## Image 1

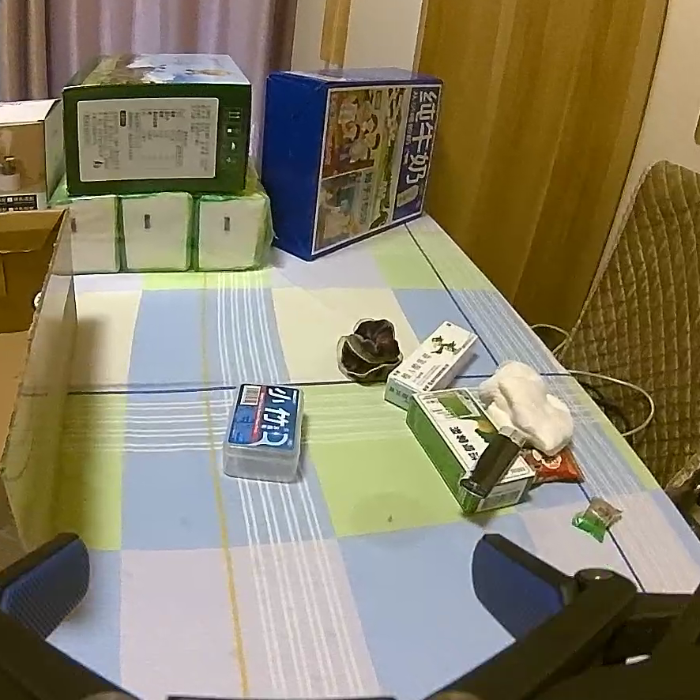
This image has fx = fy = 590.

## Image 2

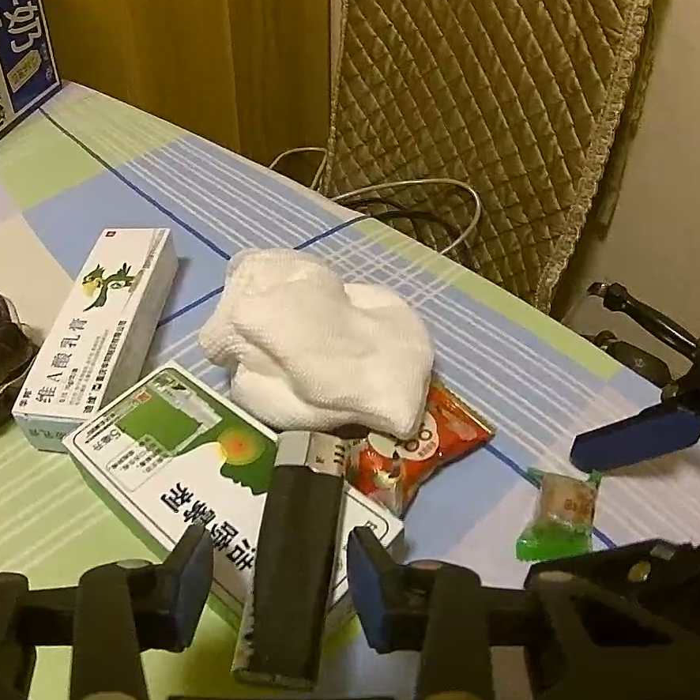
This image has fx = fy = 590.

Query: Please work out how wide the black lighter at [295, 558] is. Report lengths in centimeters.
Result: about 2.2 cm
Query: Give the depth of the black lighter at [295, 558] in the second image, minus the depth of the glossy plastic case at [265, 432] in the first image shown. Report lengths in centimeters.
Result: -27.8 cm
